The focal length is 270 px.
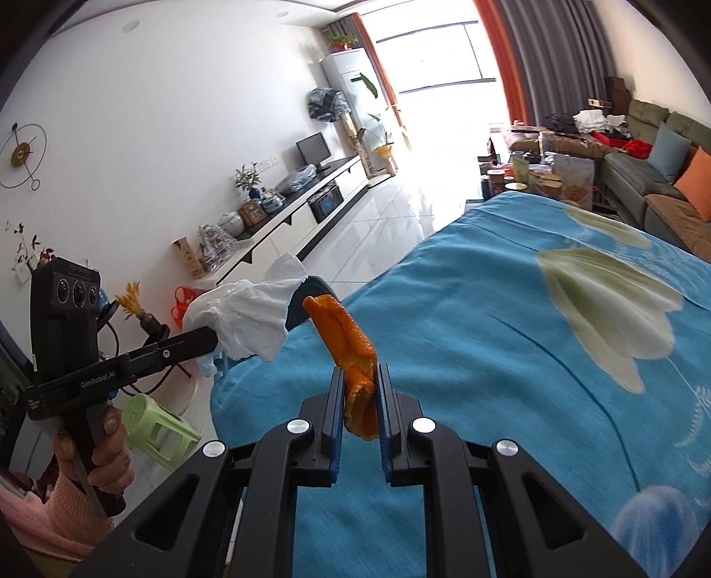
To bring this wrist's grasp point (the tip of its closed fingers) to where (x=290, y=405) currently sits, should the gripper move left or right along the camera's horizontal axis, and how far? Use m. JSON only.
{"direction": "left", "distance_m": 0.047}

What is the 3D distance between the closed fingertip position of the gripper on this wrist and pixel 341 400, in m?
0.037

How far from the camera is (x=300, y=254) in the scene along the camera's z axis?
74.80 inches

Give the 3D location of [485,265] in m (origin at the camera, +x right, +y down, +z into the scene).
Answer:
(0.111, -0.037, 0.220)

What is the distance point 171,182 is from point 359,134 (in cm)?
205.8

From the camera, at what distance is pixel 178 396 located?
1267 millimetres

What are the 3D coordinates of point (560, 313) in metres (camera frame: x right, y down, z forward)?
(0.150, 0.004, 0.162)

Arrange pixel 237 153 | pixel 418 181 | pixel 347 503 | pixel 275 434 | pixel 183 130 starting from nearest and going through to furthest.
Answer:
pixel 275 434
pixel 347 503
pixel 183 130
pixel 237 153
pixel 418 181

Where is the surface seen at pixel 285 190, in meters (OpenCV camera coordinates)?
(-0.586, -0.954, 2.007)

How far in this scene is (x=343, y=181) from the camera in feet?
7.455

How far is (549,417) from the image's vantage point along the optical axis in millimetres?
119

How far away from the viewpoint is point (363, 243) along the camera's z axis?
184.5 cm

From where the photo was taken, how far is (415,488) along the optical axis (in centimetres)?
11.9

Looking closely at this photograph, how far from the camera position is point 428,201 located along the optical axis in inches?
80.97

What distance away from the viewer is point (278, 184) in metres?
2.058

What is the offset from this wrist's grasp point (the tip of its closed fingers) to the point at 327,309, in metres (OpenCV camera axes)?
(-0.017, -0.036, 0.014)

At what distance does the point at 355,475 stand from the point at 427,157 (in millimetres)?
3585

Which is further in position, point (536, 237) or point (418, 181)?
point (418, 181)

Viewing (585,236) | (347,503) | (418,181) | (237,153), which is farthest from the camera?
(418,181)

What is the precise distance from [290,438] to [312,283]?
32.1 cm

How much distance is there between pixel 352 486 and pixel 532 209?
0.335 m

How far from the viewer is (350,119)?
2.467m

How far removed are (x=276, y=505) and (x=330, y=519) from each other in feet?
0.317

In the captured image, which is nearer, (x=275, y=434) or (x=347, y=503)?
(x=275, y=434)

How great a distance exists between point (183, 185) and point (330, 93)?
1.867 metres

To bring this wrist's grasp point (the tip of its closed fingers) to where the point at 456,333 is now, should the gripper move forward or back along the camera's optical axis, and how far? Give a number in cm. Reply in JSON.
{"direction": "forward", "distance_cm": 5.5}

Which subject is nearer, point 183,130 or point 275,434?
point 275,434
